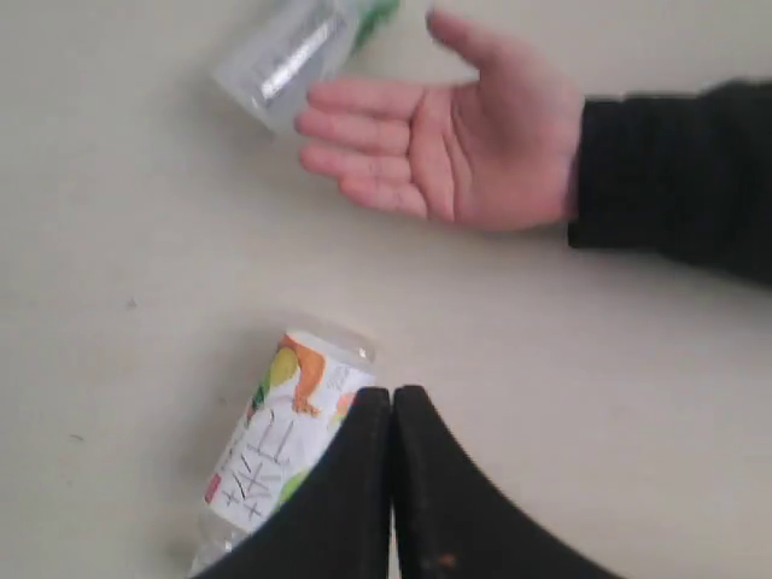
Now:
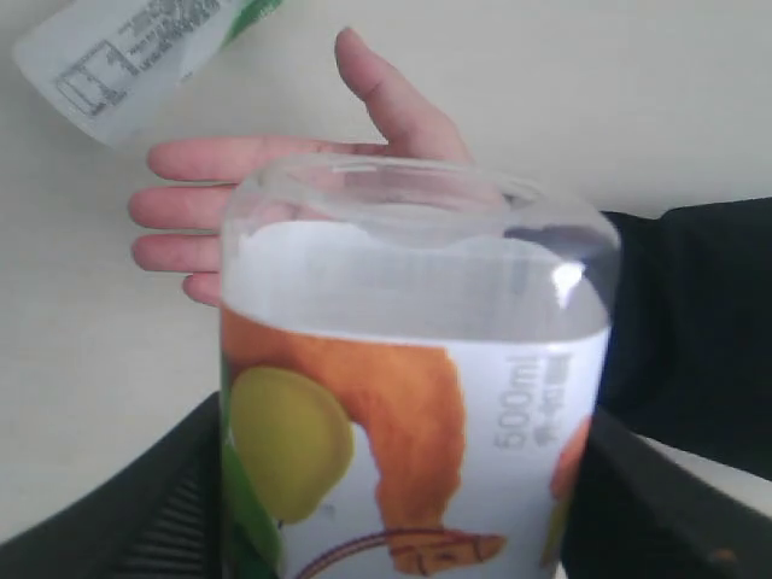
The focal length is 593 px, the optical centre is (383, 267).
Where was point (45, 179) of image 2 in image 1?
[231, 178]
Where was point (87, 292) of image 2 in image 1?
[264, 256]
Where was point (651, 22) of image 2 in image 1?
out of view
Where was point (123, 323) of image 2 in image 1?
[292, 276]
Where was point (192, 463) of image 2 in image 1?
on the gripper
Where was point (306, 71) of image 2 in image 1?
[413, 66]
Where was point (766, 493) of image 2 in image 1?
out of view
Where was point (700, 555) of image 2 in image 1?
on the gripper
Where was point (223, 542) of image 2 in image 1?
on the gripper
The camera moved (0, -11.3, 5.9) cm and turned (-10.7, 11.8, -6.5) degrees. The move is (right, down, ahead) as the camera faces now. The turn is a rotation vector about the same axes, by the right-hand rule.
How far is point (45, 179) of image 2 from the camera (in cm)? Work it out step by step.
In image 1: (231, 178)
Lens distortion: small
Without the rotation = (231, 178) rotated by (10.7, -11.8, 6.5) degrees = (99, 21)
Parallax in y = 21 - 179 = -158 px
Pixels from centre = 21 - 267 = -246 px
Depth = (focal length * move down - pixels from centre * move ahead) / parallax = (593 * (-11.3) - (-246) * 5.9) / (-158) = (-6700.9 - (-1451.4)) / (-158) = -5249.5 / (-158) = 33.2 cm
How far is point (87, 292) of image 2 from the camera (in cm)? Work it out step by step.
In image 1: (264, 256)
Lens distortion: small
Without the rotation = (264, 256) rotated by (10.7, -11.8, 6.5) degrees = (134, 117)
Parallax in y = 117 - 292 = -175 px
Pixels from centre = 117 - 267 = -150 px
Depth = (focal length * move down - pixels from centre * move ahead) / parallax = (593 * (-11.3) - (-150) * 5.9) / (-175) = (-6700.9 - (-885)) / (-175) = -5815.9 / (-175) = 33.2 cm
